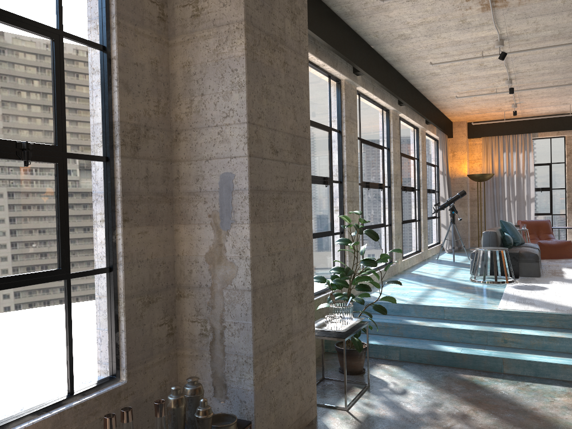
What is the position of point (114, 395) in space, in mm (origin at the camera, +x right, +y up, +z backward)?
(-947, -1000, -2732)

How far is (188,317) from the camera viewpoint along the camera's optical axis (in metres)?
3.17

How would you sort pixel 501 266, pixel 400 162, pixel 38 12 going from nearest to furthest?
pixel 38 12
pixel 501 266
pixel 400 162

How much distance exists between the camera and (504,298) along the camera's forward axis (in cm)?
583

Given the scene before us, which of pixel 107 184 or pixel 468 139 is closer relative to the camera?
pixel 107 184

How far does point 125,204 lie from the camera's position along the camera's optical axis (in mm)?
2832

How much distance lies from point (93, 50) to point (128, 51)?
20 cm

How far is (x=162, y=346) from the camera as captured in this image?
309 centimetres

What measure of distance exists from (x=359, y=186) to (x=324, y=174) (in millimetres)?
1249

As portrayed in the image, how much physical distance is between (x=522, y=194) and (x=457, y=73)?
18.0 ft

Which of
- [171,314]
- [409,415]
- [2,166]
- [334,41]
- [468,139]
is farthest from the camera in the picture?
[468,139]

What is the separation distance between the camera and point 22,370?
233cm

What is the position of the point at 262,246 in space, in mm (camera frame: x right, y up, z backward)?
(-147, -195, -3068)

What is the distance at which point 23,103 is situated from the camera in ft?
7.73

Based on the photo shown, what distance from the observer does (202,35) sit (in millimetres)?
3072

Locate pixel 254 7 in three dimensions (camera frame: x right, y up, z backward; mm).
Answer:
(-193, 1266, -3030)

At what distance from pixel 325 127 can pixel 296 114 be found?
222 centimetres

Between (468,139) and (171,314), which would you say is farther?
(468,139)

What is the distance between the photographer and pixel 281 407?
3259mm

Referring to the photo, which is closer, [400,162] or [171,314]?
[171,314]

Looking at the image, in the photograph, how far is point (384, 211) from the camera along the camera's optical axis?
7.83m

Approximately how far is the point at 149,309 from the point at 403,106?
21.9 feet

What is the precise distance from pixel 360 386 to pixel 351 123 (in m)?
3.30
